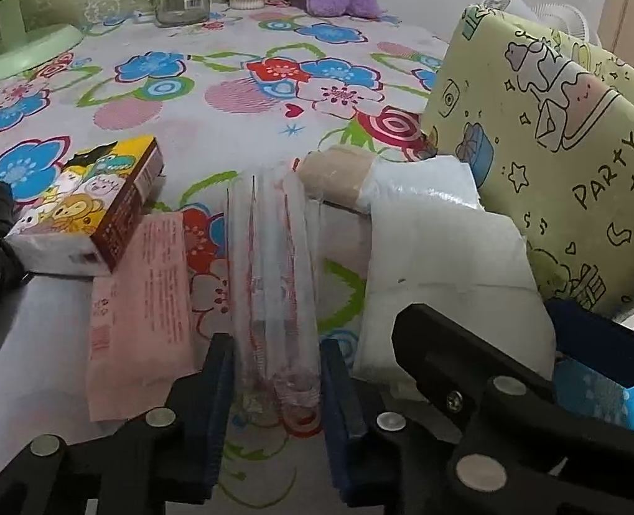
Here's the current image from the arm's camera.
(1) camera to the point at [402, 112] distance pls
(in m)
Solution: 0.272 meters.
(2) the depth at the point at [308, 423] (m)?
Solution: 0.118 meters.
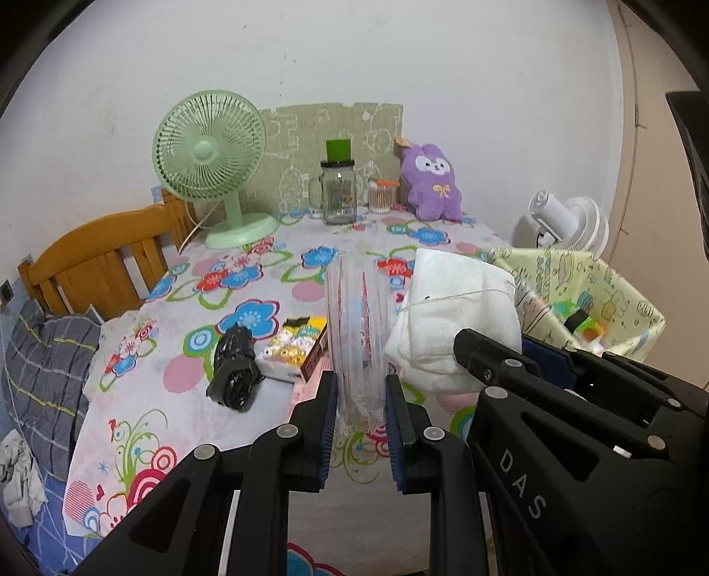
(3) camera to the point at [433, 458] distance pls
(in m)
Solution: 0.067 meters.
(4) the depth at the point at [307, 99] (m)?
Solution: 0.505 meters.
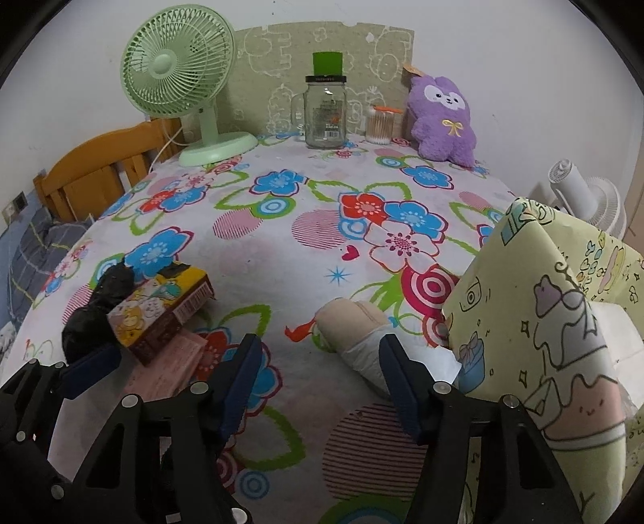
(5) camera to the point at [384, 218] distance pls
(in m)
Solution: 0.241 meters.
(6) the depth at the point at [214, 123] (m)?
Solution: 0.397 meters.
